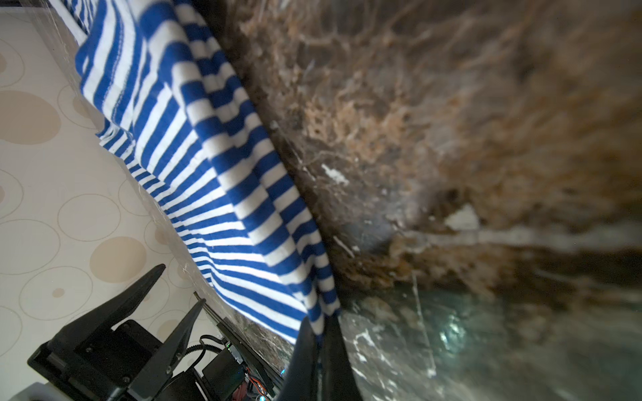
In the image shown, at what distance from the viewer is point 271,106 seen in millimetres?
77

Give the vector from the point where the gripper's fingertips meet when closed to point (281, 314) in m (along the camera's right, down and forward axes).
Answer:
(-0.021, 0.005, 0.022)

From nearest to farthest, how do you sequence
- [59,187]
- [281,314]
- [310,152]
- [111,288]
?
[310,152] → [281,314] → [59,187] → [111,288]

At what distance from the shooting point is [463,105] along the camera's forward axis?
0.136 feet

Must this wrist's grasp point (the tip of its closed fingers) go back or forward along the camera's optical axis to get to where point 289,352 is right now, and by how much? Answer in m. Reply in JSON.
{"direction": "forward", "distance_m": 0.109}

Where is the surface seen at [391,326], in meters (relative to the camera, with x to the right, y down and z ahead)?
(0.027, 0.045, 0.086)

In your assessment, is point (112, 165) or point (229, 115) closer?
point (229, 115)

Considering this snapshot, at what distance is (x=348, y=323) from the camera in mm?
107

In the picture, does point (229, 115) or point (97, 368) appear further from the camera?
point (97, 368)

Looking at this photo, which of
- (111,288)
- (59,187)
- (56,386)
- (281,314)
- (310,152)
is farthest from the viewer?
(111,288)

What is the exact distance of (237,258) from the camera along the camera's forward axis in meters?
0.139

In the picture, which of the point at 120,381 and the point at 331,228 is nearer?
the point at 331,228

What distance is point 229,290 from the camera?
0.523 feet

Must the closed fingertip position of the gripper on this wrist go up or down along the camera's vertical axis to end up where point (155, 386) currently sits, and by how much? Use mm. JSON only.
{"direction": "down", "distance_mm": 102}

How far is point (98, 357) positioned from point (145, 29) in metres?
0.267

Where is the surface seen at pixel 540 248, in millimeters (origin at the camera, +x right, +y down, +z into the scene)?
(42, 9, 43)

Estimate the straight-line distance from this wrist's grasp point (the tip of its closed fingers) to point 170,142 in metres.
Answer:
0.113

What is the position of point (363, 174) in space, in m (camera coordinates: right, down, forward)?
(0.012, -0.007, 0.063)

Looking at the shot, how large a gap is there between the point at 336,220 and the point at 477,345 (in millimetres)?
52

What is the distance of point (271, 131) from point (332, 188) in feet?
0.101

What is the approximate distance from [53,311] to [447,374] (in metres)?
0.761

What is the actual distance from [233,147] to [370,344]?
0.097 metres

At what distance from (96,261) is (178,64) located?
69.6cm

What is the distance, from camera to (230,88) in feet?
0.251

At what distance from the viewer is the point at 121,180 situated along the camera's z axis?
56.9 centimetres

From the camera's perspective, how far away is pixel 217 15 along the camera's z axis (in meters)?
0.075

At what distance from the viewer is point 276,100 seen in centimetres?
7.4
